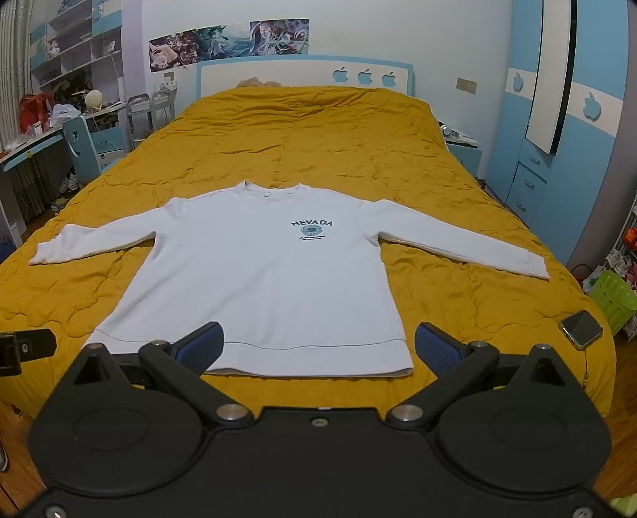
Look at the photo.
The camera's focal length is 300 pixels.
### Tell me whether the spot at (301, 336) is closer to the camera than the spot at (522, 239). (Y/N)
Y

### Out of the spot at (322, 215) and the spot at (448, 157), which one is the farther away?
the spot at (448, 157)

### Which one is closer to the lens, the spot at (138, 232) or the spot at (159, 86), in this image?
the spot at (138, 232)

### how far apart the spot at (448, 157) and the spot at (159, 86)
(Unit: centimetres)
204.5cm

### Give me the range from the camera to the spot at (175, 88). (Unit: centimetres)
172.5cm

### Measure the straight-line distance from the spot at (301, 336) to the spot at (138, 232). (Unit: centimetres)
48.9cm

